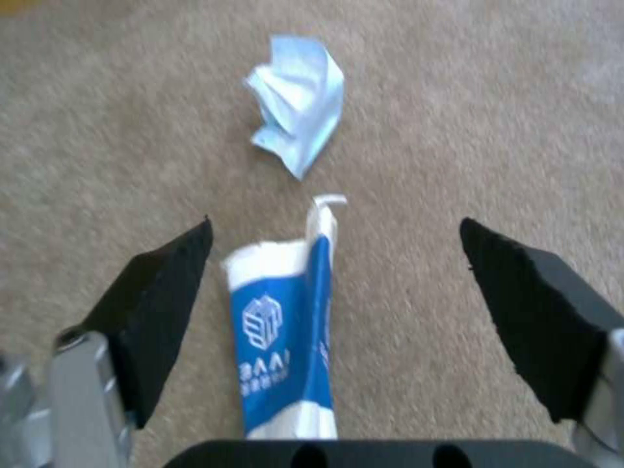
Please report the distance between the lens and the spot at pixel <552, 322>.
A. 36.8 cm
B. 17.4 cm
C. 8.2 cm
C. 8.2 cm

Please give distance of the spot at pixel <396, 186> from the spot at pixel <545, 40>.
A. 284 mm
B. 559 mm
A. 284 mm

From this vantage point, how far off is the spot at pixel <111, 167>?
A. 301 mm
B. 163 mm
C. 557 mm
A. 301 mm

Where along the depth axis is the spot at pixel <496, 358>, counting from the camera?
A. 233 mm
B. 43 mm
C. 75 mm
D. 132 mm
A. 233 mm

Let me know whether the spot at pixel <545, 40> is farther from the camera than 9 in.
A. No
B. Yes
B. Yes

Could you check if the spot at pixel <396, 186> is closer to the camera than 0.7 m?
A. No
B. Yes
B. Yes

